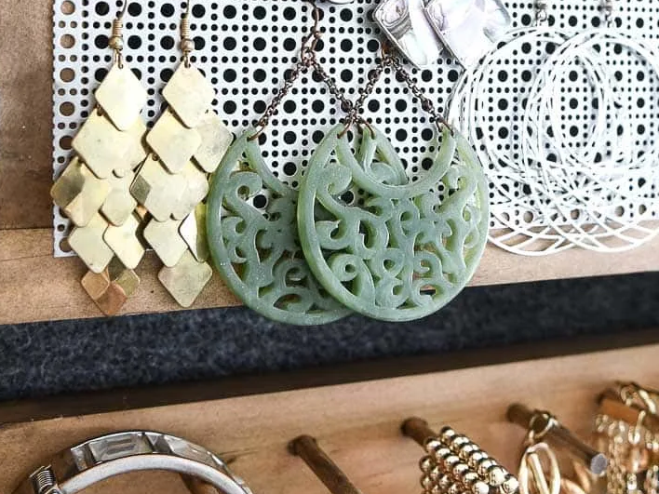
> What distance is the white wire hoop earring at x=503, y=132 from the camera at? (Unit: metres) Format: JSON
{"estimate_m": 0.354}
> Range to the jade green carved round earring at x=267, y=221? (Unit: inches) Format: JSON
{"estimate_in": 12.7}
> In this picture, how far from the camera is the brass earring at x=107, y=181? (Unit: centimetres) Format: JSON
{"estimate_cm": 30.8}
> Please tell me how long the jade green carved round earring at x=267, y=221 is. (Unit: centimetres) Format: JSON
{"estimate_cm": 7.3}
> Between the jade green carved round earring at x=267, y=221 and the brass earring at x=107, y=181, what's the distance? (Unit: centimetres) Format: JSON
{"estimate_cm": 3.9}
